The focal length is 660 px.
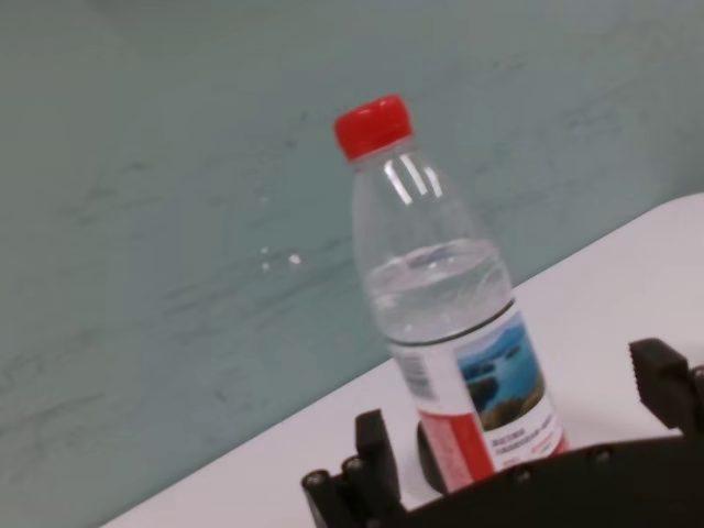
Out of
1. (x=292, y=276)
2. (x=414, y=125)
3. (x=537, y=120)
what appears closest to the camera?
(x=292, y=276)

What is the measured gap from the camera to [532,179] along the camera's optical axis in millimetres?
675

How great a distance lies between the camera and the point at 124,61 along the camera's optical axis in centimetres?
49.3

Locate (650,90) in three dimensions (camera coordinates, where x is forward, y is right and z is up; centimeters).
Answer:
(74.0, 32.2, 20.6)

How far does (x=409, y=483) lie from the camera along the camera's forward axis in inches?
16.42

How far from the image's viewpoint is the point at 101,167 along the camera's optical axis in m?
0.492

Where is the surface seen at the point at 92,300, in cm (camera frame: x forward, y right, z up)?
(49.7, -19.9, -1.8)

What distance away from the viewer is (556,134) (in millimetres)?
684

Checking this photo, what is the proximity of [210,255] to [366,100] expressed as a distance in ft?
0.638

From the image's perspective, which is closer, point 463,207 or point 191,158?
point 463,207

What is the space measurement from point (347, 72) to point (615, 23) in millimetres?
323

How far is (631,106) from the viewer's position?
729mm

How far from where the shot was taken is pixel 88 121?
1.593 feet

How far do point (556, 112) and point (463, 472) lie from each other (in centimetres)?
48.4

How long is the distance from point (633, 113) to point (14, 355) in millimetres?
645

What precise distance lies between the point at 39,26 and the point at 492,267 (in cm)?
37.6

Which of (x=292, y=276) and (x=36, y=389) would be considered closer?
(x=36, y=389)

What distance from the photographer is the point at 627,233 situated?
709mm

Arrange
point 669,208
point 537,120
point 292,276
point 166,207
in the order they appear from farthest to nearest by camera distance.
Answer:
point 669,208, point 537,120, point 292,276, point 166,207

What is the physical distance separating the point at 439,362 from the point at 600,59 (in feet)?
1.774

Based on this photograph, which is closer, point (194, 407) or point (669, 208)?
point (194, 407)

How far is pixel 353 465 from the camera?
169 millimetres

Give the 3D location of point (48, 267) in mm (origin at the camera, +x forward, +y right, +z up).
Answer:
(482, -225, 6)
